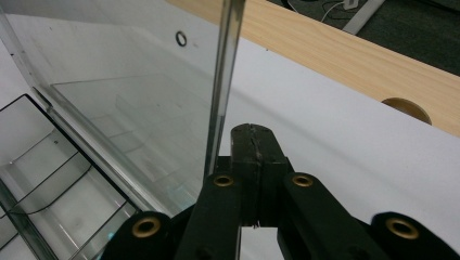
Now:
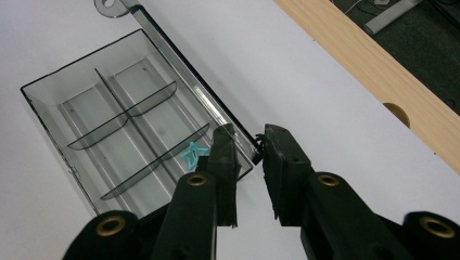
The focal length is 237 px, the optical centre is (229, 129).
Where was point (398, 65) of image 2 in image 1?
[384, 50]
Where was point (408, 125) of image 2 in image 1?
[425, 118]
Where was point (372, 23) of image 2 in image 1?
[349, 26]
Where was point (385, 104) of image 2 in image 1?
[385, 101]
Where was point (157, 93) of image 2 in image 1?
[57, 172]
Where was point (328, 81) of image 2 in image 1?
[297, 93]
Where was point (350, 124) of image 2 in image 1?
[344, 140]
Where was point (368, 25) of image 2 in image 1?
[345, 29]
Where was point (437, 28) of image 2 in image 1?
[417, 13]
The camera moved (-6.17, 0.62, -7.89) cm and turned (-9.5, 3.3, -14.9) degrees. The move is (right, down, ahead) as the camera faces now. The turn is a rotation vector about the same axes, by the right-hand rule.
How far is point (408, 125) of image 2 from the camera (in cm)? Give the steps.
Match in image 1: (425, 118)
Lens distortion: small
With the camera's turn undone = (425, 118) rotated by (9.5, -3.3, 14.9) degrees = (405, 127)
Disparity in x = 405 − 408 = -3 px, too small to triangulate
Estimated depth ≈ 31.5 cm
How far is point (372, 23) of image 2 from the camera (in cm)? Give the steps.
Match in image 1: (349, 26)
Lens distortion: small
With the camera's turn undone = (349, 26) rotated by (9.5, -3.3, 14.9) degrees = (369, 16)
Disparity in y = 16 − 23 = -7 px, too small to triangulate
Estimated depth ≈ 114.8 cm
